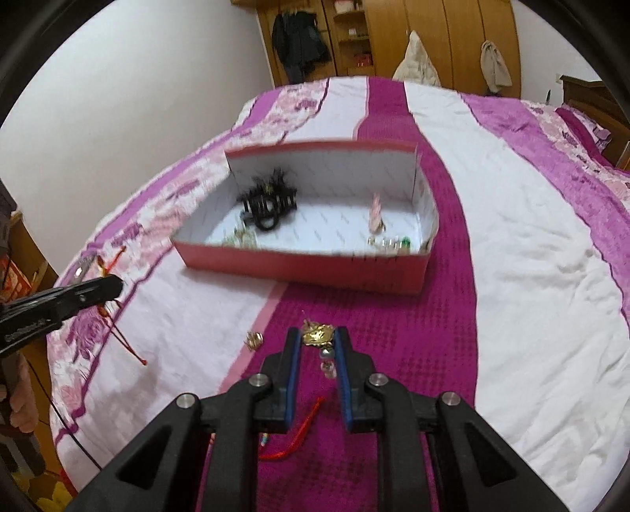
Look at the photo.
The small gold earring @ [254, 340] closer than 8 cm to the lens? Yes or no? No
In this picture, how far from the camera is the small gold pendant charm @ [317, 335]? 11.7 cm
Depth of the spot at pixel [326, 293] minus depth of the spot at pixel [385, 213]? -6.9 cm
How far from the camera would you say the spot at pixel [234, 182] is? 35.1 cm
